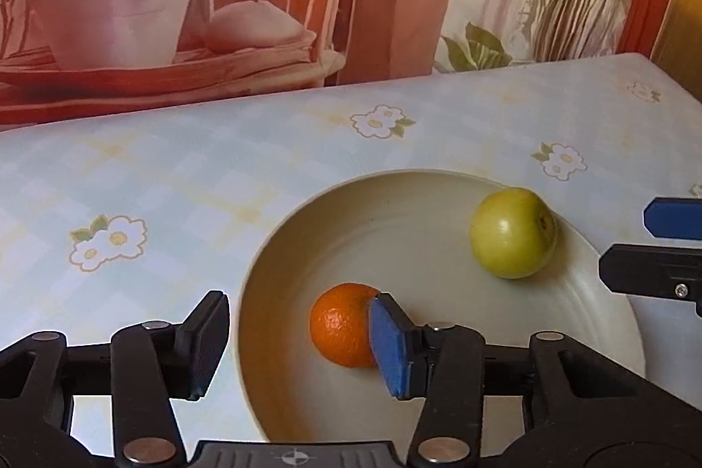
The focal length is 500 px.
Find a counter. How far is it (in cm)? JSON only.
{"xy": [39, 201], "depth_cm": 28.1}
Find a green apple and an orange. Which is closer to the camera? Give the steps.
Green apple: pixel (511, 231), depth ≈ 22.9 cm
Orange: pixel (338, 325), depth ≈ 19.7 cm
Compare the depths: 19.7 < 22.9
Closer to the camera: orange
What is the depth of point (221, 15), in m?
0.415
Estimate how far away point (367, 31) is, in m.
0.479
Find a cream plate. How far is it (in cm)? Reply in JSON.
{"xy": [278, 268], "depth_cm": 23.1}
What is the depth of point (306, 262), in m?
0.244
